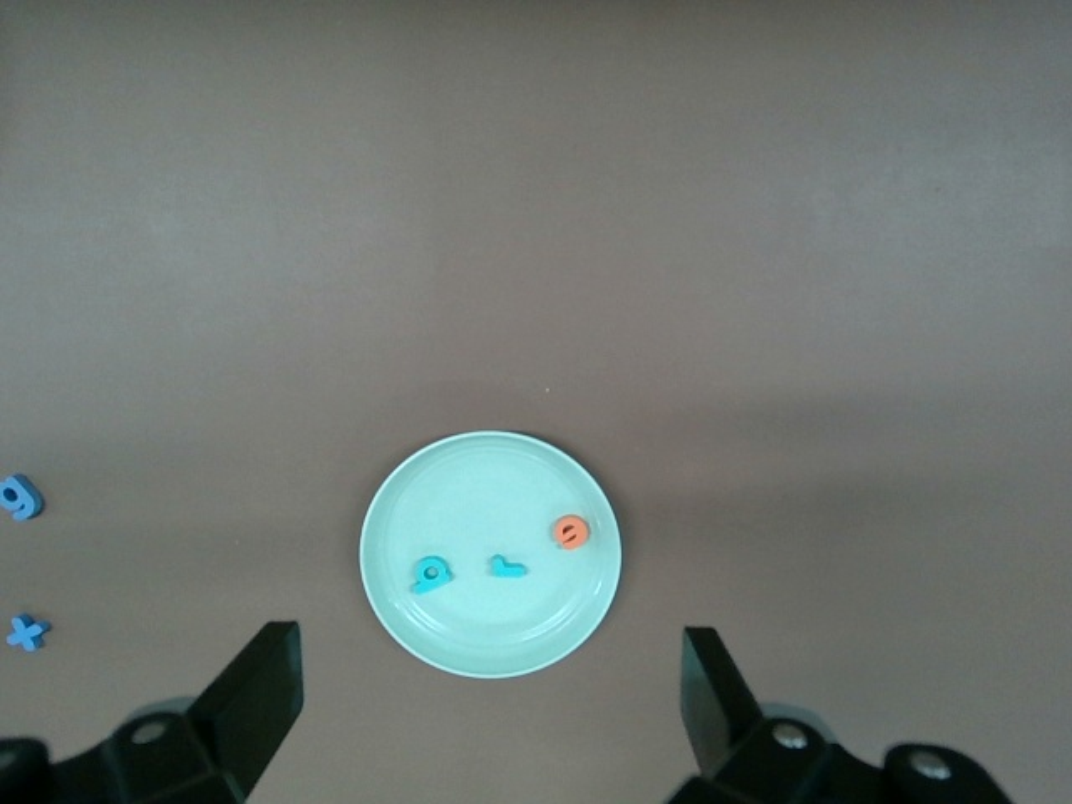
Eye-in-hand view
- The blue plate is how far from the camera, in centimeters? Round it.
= 52
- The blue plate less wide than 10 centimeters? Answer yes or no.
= No
